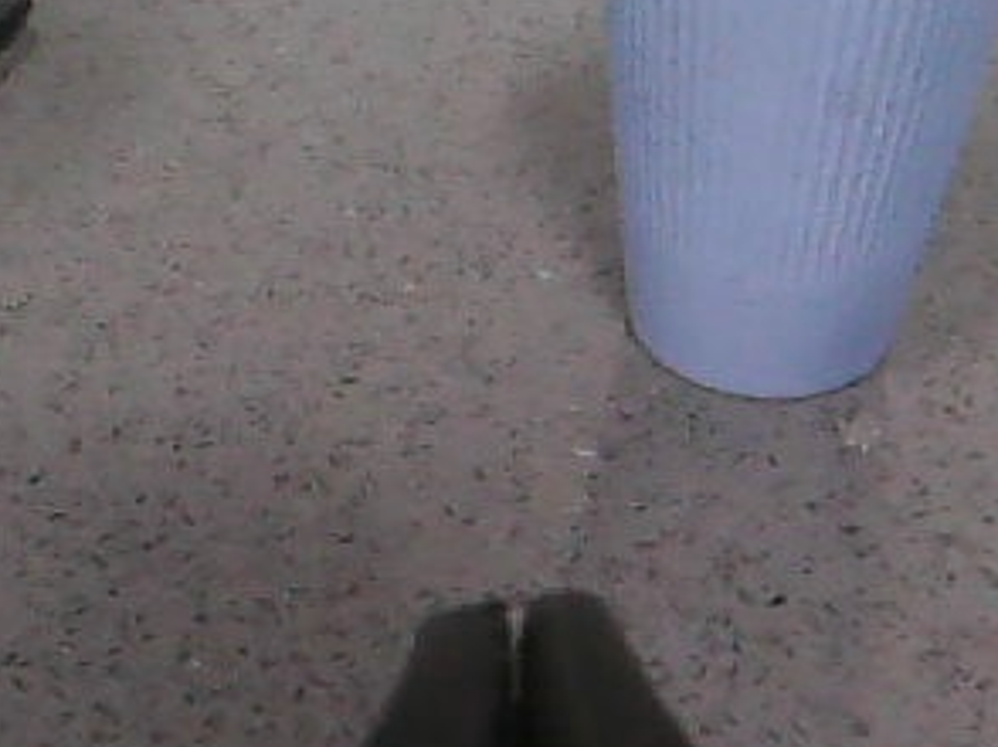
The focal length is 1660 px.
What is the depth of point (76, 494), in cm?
30.9
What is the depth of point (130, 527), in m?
0.301
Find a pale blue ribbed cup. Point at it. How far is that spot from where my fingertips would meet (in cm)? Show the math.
Where the fingertips would meet: at (538, 725), depth ≈ 11.7 cm
Pale blue ribbed cup: at (782, 259), depth ≈ 30.8 cm
Ahead = object depth - fingertip depth = 30.8 - 11.7 = 19.1 cm
Right of the fingertips ≈ 4.6 cm
Down from the fingertips ≈ -3.4 cm
Total distance = sqrt(ahead^2 + right^2 + down^2) = sqrt(19.1^2 + 4.6^2 + (-3.4)^2) = 19.9 cm
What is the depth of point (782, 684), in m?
0.275
